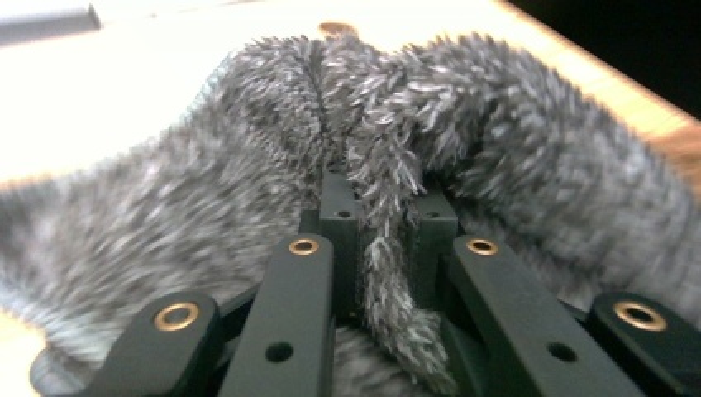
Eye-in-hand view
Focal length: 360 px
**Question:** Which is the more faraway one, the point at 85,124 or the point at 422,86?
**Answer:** point at 85,124

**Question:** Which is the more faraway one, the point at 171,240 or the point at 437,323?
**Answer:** point at 171,240

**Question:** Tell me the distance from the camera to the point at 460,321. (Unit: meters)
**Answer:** 0.078

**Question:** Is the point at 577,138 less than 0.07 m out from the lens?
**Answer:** no

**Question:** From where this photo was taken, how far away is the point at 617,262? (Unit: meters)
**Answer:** 0.089

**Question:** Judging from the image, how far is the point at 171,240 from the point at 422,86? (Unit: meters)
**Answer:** 0.113

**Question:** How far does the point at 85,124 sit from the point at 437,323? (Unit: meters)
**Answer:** 0.321

